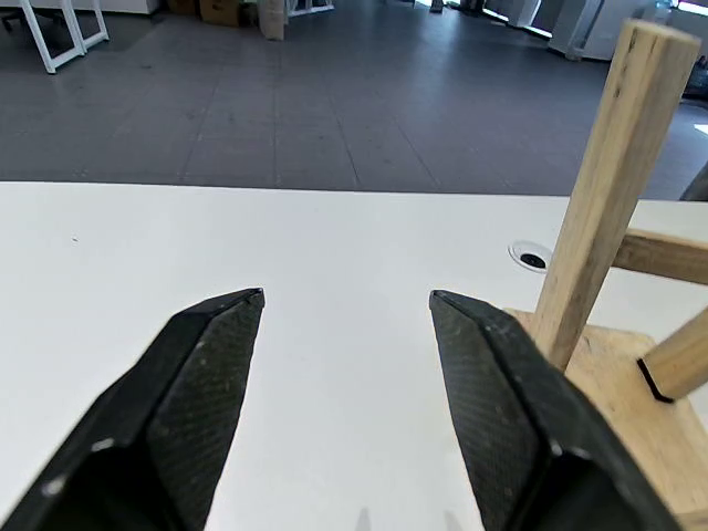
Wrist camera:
Comparing the spot at (607, 371) and the spot at (541, 254), the smaller distance from the camera belongs to the spot at (607, 371).
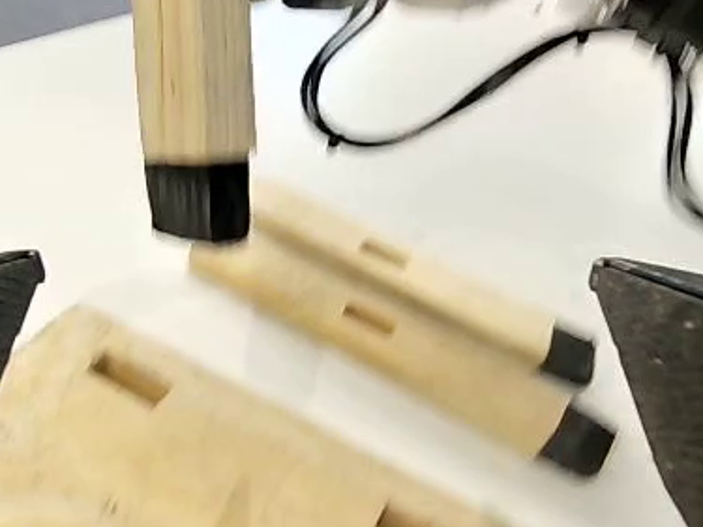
Comparing the spot at (407, 271) and the spot at (205, 443), the smaller distance from the camera belongs to the spot at (205, 443).
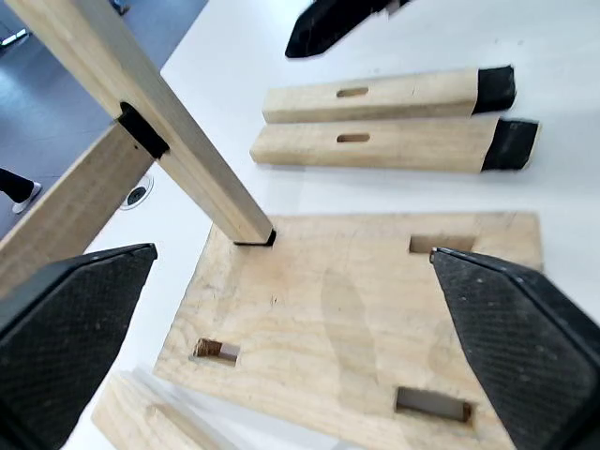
Comparing the spot at (343, 365) and the spot at (414, 179), the smaller distance from the camera belongs to the spot at (343, 365).
